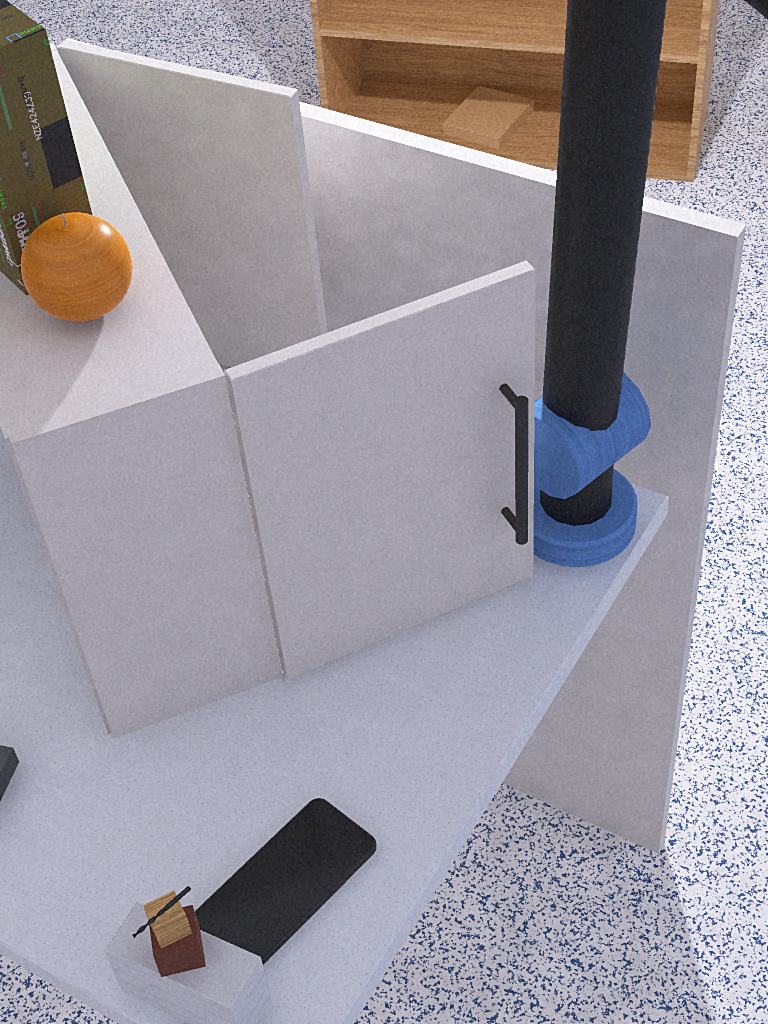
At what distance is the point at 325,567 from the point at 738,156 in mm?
2233

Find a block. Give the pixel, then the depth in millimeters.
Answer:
(195, 990), 1093 millimeters

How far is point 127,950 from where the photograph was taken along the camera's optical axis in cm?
111.8

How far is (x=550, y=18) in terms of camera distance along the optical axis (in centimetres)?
308.2

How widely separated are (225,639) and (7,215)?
0.399 m

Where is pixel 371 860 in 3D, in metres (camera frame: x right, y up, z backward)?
(-0.010, -0.283, -1.234)

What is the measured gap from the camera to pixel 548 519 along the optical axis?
1.426m

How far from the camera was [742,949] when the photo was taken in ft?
6.579

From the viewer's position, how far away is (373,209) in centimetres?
154.9

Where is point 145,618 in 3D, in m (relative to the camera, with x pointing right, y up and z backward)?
(-0.195, -0.087, -1.242)

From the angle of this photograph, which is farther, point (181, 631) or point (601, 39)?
point (181, 631)

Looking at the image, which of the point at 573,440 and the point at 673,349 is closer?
the point at 573,440

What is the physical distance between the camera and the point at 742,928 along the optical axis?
2.025 meters

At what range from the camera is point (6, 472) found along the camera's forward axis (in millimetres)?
1567

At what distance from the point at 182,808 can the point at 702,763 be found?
1.125 m

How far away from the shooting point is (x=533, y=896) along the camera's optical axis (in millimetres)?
2077

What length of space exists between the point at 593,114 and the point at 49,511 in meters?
0.489

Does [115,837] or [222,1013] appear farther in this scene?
[115,837]
